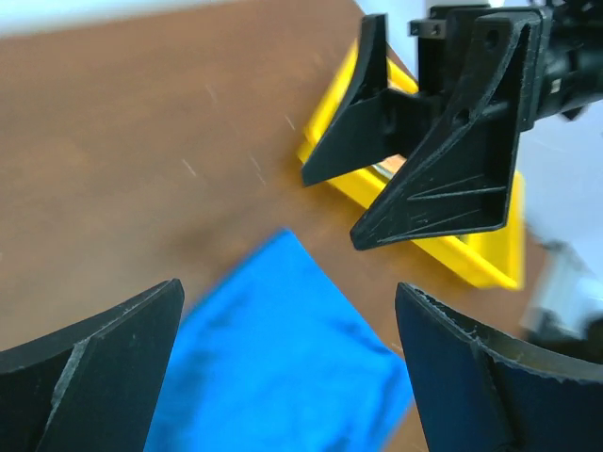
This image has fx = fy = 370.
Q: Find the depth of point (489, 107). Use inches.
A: Close to 7 inches.
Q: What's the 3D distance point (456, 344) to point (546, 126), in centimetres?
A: Straight line: 73 centimetres.
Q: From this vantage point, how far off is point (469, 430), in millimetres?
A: It's about 82 millimetres away.
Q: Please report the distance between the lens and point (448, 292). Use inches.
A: Close to 21 inches.
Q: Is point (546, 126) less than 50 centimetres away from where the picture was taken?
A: No
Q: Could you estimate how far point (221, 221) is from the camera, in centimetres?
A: Point (221, 221) sits about 41 centimetres away.
